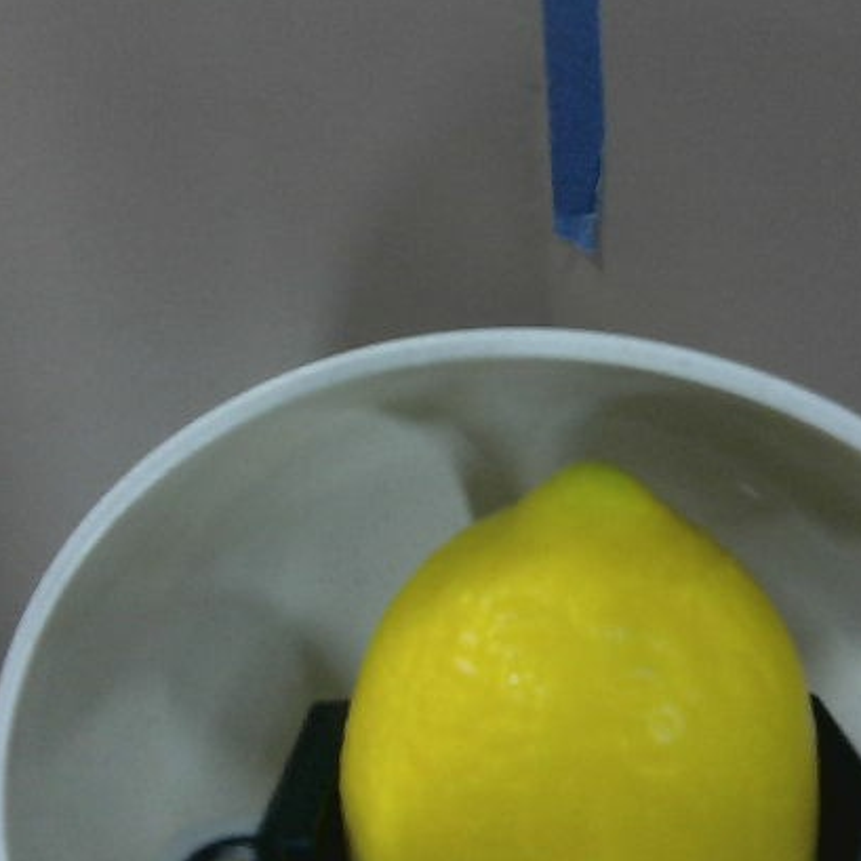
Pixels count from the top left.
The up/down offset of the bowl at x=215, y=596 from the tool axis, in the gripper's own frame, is 2.2 cm up.
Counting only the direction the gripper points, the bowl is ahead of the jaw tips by 0.8 cm.
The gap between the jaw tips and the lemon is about 4.2 cm.
